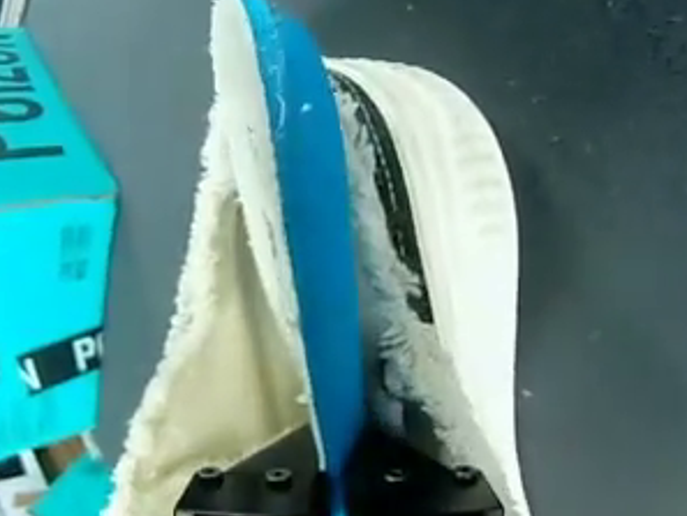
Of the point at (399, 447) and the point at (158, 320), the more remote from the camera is the point at (158, 320).
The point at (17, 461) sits 171.6 centimeters from the camera.
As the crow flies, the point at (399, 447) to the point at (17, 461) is 237.2 centimeters.
